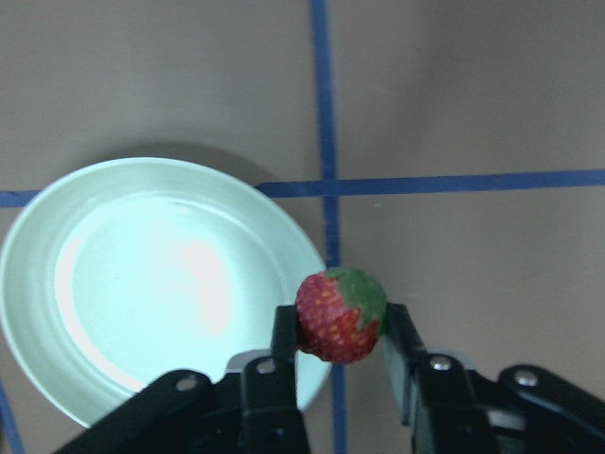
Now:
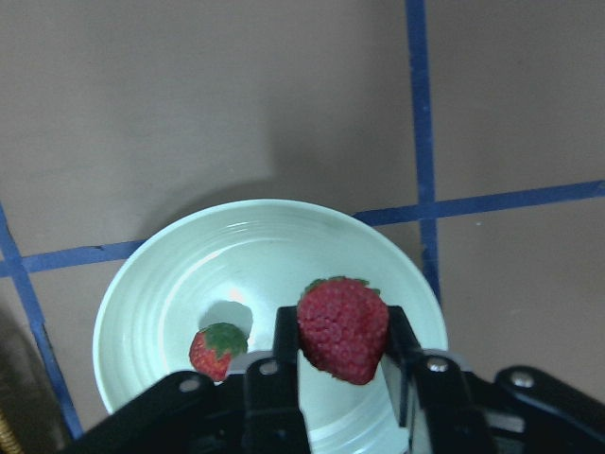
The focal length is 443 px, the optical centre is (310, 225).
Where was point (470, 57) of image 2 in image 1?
[374, 42]
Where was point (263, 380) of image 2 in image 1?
on the gripper
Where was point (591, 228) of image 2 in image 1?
[486, 220]
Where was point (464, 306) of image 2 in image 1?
hidden
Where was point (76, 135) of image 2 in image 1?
out of view
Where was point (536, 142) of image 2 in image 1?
[436, 131]
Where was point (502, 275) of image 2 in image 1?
[399, 258]
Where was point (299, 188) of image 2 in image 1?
[206, 154]
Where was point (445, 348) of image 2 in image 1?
hidden
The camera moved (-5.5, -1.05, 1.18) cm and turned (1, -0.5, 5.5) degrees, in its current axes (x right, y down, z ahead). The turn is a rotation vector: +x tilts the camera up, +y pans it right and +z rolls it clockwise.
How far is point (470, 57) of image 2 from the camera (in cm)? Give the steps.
In image 1: (374, 42)
Lens distortion: small
Without the rotation = (374, 42) rotated by (-1, 0.5, -5.5) degrees = (360, 45)
Parallax in x = 360 - 470 = -110 px
Pixels from centre = 360 - 310 = 50 px
Depth = (focal length · move right - pixels from centre · move ahead) / parallax = (443 · (-5.5) - 50 · 1.18) / (-110) = (-2436.5 - 59) / (-110) = -2495.5 / (-110) = 22.7 cm
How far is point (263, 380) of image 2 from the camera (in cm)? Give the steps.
In image 1: it moves with the camera, so can't triangulate
Depth ≈ 10.6 cm
